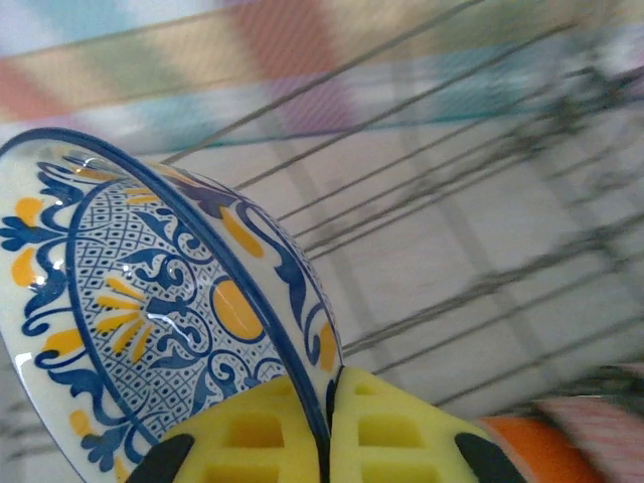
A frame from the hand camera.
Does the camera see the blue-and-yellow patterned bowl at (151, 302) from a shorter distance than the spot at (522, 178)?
yes
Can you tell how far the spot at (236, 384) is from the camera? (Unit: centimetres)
13.5
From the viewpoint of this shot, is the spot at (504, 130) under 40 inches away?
yes
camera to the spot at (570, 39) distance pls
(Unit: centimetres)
34.2
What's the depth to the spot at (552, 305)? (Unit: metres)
0.336
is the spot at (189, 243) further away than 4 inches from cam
yes
